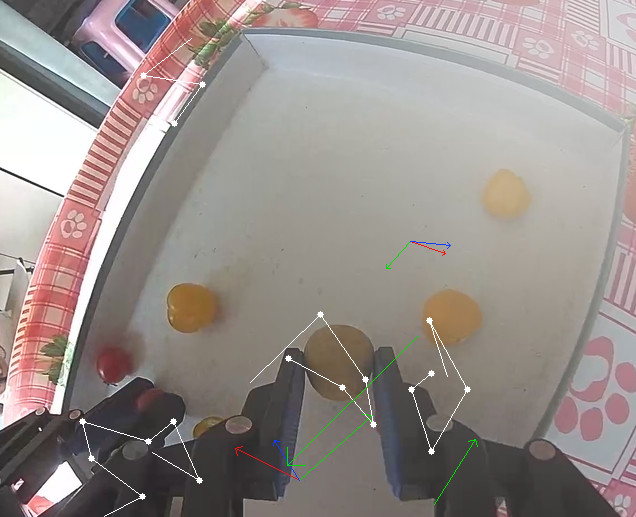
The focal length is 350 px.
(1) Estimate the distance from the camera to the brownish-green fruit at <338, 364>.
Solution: Around 113 millimetres
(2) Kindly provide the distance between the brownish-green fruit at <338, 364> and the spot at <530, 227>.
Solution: Around 97 millimetres
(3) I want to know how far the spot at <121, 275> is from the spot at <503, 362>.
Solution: Around 195 millimetres
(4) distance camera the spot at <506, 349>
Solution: Around 118 millimetres
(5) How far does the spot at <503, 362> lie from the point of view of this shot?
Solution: Around 118 millimetres
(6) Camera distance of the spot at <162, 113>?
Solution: Around 193 millimetres
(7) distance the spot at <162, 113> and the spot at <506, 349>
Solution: Around 229 millimetres
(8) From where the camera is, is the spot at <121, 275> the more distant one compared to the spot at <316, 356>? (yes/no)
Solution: Yes
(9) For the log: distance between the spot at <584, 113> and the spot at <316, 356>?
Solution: Around 143 millimetres
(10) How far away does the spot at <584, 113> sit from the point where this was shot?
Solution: Around 100 millimetres
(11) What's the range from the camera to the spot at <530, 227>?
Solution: Around 125 millimetres
